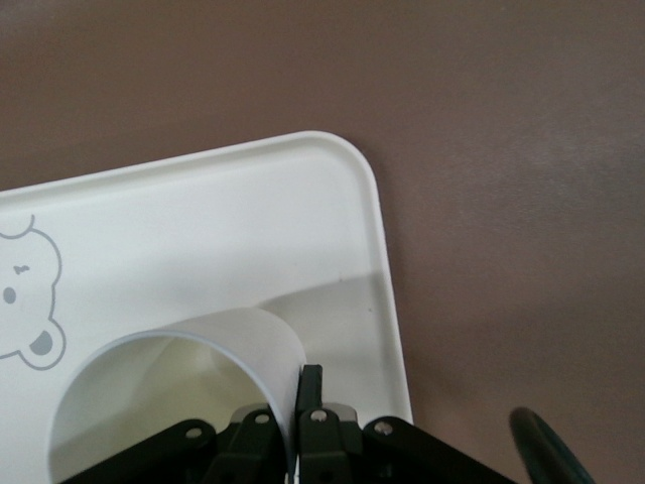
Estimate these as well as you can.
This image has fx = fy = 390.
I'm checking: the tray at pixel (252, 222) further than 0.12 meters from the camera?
yes
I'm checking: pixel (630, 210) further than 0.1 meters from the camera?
yes
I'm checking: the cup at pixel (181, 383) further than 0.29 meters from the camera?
no
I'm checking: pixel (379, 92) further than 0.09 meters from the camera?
yes
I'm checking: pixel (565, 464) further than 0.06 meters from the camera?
yes
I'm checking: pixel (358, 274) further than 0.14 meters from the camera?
yes
